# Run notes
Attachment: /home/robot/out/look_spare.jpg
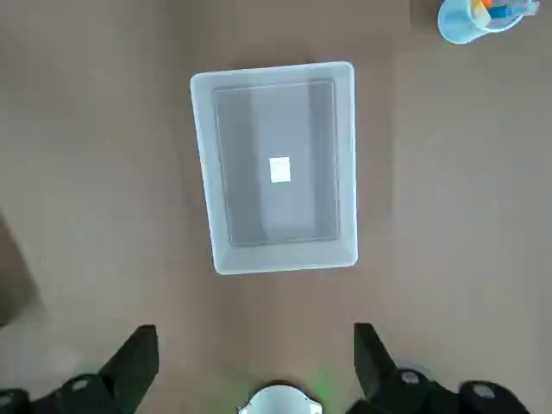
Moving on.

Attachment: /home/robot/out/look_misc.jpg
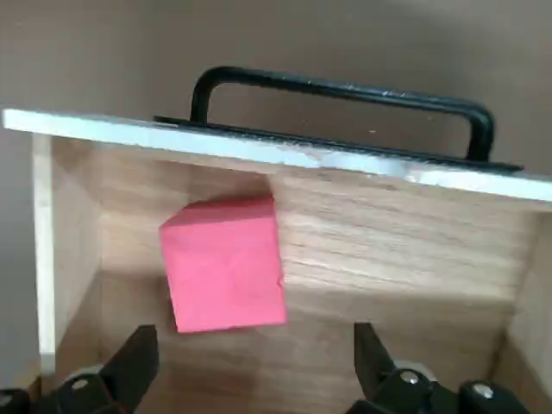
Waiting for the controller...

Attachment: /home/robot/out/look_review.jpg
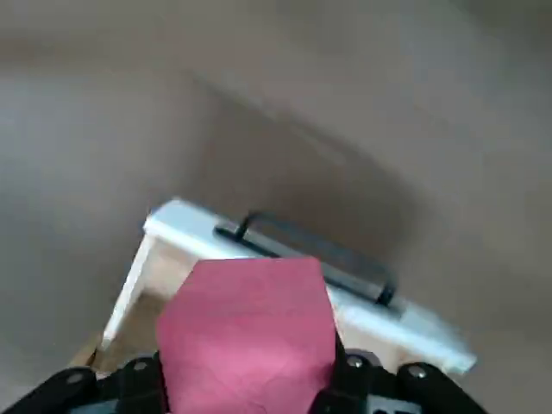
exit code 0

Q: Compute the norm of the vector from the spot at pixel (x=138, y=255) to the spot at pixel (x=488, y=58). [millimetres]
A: 451
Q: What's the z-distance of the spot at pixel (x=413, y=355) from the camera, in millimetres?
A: 380
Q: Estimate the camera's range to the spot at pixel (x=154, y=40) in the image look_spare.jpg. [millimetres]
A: 558
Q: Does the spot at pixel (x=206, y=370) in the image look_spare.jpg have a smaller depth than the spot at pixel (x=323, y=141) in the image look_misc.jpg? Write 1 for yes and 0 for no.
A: 0
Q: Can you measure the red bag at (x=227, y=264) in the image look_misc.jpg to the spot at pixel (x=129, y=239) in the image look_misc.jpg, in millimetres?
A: 97
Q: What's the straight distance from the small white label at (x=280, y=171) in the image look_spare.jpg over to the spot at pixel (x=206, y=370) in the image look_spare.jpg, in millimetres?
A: 463
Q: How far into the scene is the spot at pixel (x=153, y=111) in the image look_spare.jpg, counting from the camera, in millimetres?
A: 587
